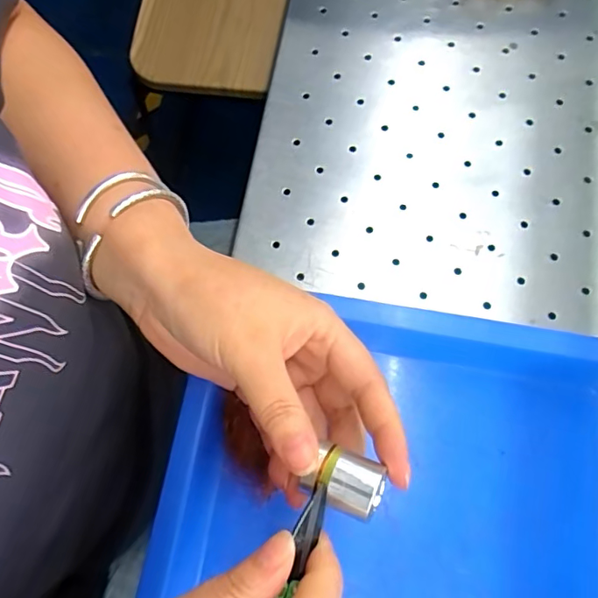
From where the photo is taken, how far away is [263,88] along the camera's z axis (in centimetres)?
69.2

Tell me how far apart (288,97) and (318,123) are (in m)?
0.03

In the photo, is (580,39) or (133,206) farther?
(580,39)

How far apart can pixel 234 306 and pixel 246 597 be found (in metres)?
0.11

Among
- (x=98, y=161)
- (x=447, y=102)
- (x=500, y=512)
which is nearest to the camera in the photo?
(x=98, y=161)

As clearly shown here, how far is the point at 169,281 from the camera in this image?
0.22m

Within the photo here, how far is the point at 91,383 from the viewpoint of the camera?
26.9cm

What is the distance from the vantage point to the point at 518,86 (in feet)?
1.20

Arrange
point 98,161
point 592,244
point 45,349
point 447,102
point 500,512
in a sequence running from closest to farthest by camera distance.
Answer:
point 45,349
point 98,161
point 500,512
point 592,244
point 447,102

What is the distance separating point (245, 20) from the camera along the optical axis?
28.51 inches

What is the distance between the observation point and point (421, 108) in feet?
1.19

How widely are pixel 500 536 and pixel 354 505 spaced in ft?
0.43

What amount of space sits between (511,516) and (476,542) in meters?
0.02

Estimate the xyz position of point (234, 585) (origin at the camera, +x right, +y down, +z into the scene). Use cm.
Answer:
(-2.2, 9.9, 17.8)

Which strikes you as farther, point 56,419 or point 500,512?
point 500,512

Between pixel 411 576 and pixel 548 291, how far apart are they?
18.7 cm

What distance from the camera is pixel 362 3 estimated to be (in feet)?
1.28

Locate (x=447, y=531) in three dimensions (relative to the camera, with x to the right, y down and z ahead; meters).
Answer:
(0.082, 0.128, 0.286)

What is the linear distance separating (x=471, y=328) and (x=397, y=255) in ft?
0.23

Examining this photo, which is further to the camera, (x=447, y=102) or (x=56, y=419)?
(x=447, y=102)

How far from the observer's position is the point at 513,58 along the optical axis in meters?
0.37

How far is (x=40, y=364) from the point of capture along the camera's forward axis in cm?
21.9

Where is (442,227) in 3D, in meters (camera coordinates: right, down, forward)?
(0.094, -0.048, 0.338)
